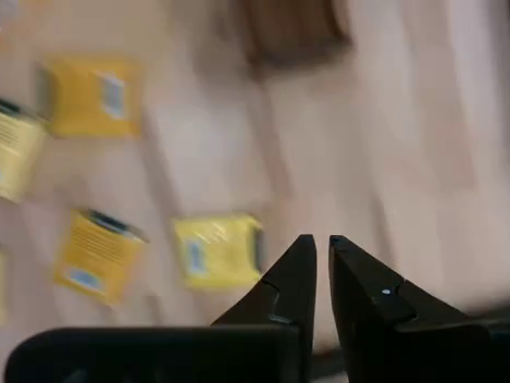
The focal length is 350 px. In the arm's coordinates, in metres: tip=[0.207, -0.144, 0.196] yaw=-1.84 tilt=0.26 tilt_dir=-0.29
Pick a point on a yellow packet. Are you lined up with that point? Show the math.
Yellow packet: pixel (218, 250)
Going straight down, the gripper lands at: (305, 193)
Error right in the image ~ -0.078 m
Error up in the image ~ -0.052 m
Image right, in the arm's axes = (cos(yaw), sin(yaw)) = (cos(-1.84), sin(-1.84)) = (-0.266, -0.964)
Image up, in the arm's axes = (-sin(yaw), cos(yaw)) = (0.964, -0.266)
Move = error right * image right + error up * image up = -0.078 * (-0.266, -0.964) + (-0.052) * (0.964, -0.266) = (-0.029, 0.089) m
Goal = tip + move = (0.207, -0.144) + (-0.029, 0.089) = (0.178, -0.055) m
Length of the move = sqrt((-0.029)**2 + 0.089**2) = 0.094 m
Lined up (within 0.02 m)? 0.094 >= 0.02, so no
